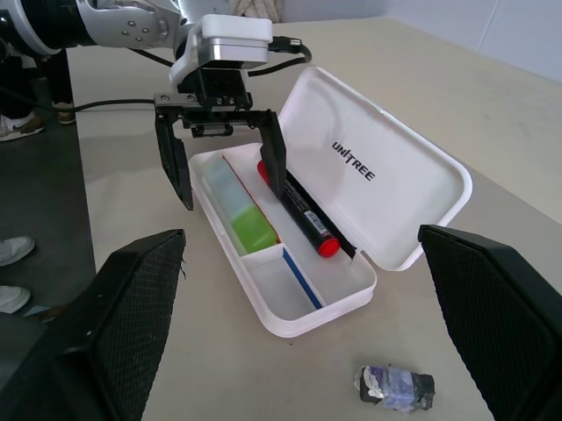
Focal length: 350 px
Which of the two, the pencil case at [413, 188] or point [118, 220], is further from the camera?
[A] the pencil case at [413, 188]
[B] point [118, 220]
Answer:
B
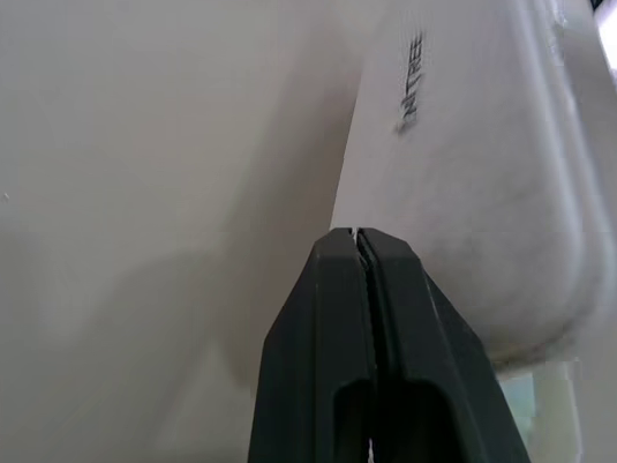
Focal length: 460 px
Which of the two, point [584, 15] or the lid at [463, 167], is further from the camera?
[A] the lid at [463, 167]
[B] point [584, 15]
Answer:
B
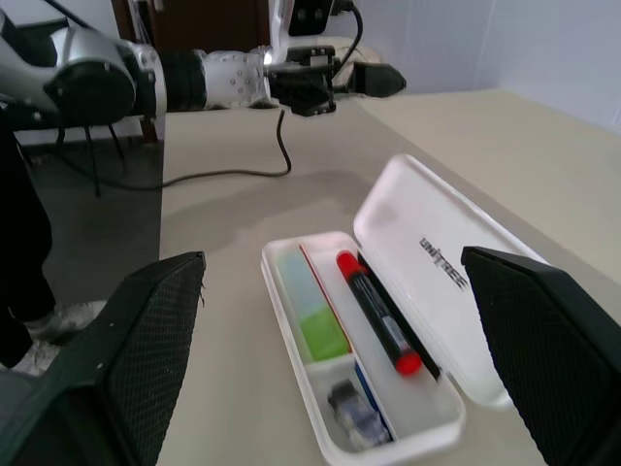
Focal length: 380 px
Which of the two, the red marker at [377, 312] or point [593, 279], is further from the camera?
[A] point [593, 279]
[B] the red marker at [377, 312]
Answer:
A
